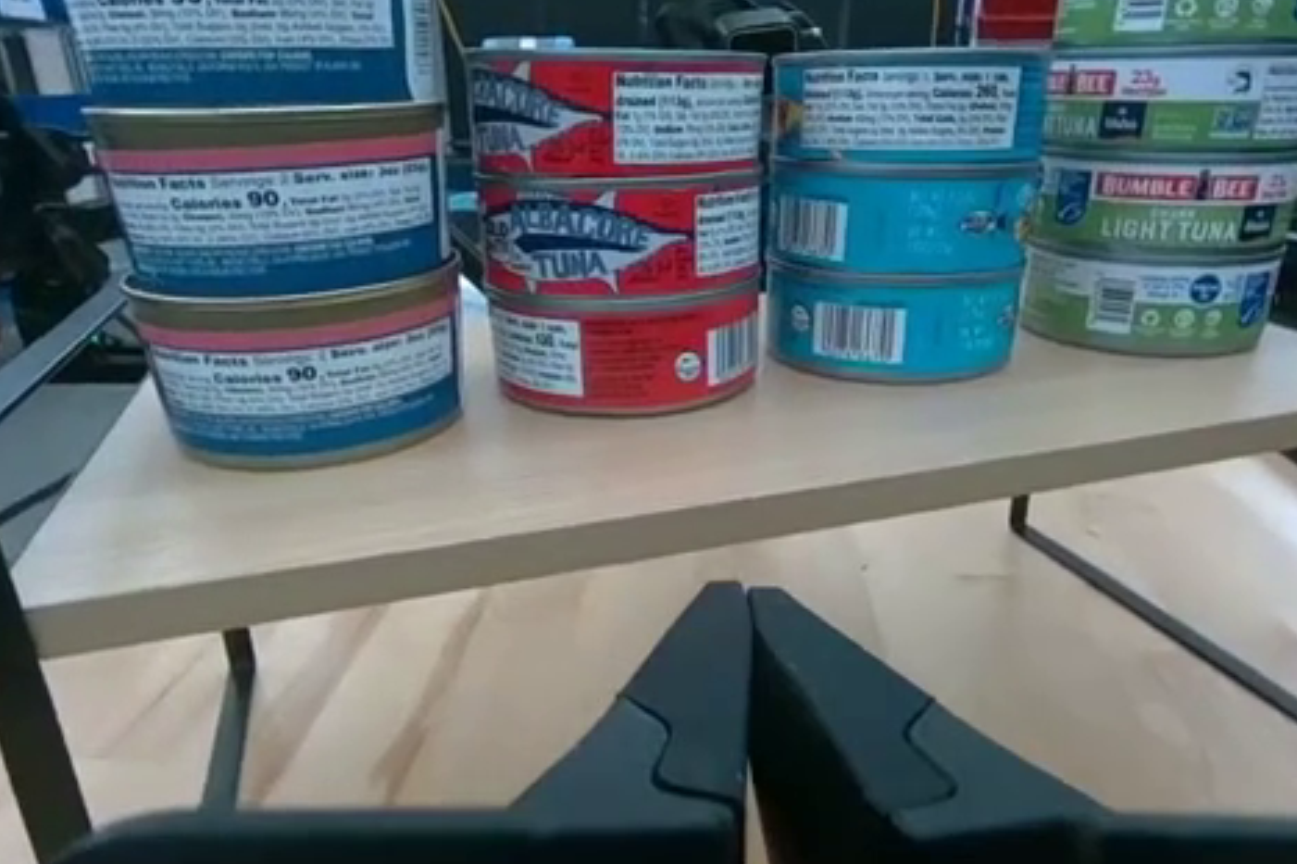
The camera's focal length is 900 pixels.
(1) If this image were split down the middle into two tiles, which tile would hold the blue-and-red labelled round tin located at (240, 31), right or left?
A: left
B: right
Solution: A
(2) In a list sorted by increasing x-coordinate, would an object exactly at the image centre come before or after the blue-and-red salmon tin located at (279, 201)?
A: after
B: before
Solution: A
